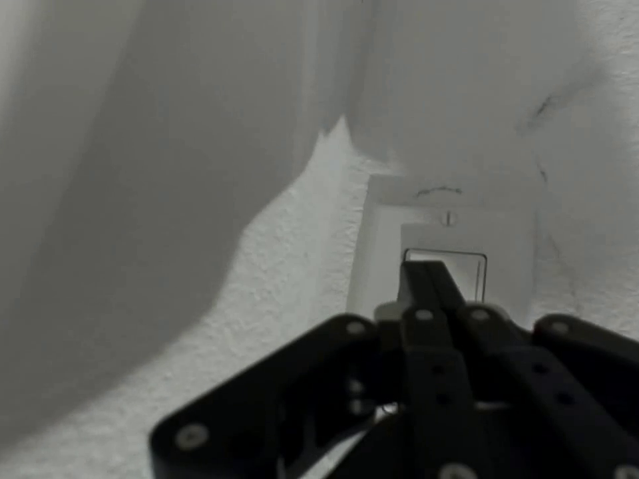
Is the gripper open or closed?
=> The gripper looks closed, with its fingertips together.
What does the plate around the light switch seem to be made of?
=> Smooth, pale plastic
Determine the distance from pixel (219,450) to the switch plate at (445,236). [inches]
=> 5.8 inches
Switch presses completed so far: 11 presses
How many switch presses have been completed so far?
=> 11 presses
what depth is the switch plate at (445,236) at
[inches]
=> 8.1 inches
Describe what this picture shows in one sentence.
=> A black gripper is reaching toward a light switch on a pale, textured wall, with shadows falling across the scene.
For this image, determine the depth of pixel (406,228). [inches]
=> 8.4 inches
